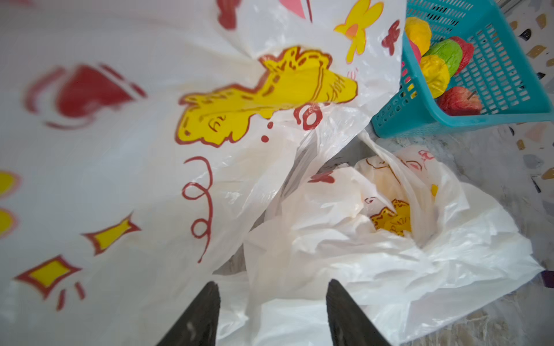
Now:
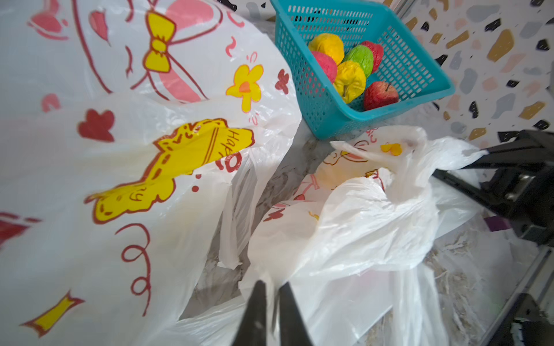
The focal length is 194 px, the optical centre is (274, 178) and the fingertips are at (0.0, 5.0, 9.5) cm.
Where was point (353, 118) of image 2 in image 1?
[438, 120]
